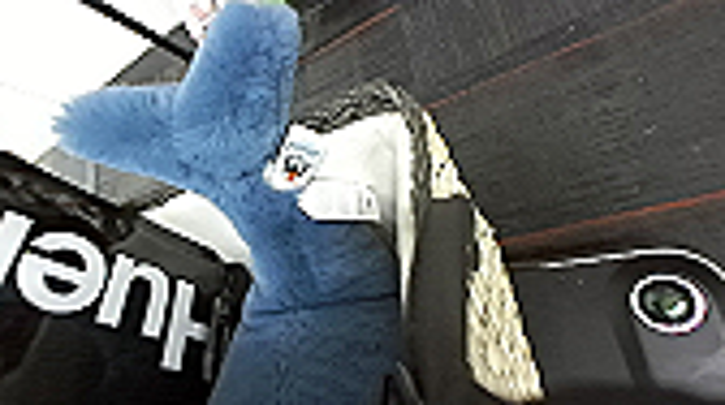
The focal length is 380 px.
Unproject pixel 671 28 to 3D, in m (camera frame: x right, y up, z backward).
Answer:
(0.529, 0.296, -0.618)

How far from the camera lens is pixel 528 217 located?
0.69 m

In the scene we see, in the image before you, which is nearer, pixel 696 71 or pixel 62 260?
pixel 62 260

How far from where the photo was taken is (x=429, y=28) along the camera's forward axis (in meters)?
0.83

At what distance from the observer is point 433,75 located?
2.669 feet

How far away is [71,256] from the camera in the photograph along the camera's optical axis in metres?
0.24

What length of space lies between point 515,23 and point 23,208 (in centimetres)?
82.2

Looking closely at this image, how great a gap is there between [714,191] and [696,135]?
0.09 m

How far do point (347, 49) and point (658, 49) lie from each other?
0.62m

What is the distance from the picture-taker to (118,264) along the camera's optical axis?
26.1 centimetres

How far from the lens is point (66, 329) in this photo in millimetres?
229

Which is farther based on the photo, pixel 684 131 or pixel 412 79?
pixel 412 79

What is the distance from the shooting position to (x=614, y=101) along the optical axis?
2.110ft

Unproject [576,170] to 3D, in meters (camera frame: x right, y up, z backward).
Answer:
(0.394, 0.063, -0.658)

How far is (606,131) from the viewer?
644 mm

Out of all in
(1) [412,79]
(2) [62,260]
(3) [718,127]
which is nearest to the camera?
(2) [62,260]

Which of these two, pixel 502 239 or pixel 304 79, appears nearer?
pixel 502 239

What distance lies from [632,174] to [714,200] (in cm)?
10.9

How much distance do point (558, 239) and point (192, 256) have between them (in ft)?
1.98

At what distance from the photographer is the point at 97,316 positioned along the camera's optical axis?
0.24m

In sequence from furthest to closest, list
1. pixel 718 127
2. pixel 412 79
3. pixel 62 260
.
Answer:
pixel 412 79, pixel 718 127, pixel 62 260

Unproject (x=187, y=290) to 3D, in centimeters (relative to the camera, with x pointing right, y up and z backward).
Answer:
(-13.0, -6.7, -29.7)

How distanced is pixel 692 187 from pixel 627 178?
84 mm
